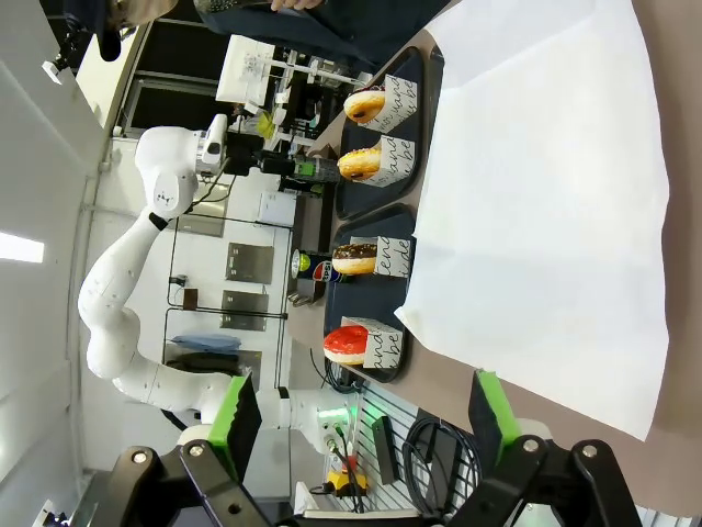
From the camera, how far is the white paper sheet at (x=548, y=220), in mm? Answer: The range from the camera to the white paper sheet at (x=548, y=220) is 317 millimeters.
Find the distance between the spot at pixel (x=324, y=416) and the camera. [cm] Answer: The estimated depth of the spot at pixel (x=324, y=416) from the camera is 103.0 centimeters.
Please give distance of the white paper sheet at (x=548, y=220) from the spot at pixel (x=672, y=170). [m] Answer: As the crow flies, the white paper sheet at (x=548, y=220) to the spot at pixel (x=672, y=170) is 0.123 meters.
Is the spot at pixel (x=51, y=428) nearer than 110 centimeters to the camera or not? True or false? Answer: False.
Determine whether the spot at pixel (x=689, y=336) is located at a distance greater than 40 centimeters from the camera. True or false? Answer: False.
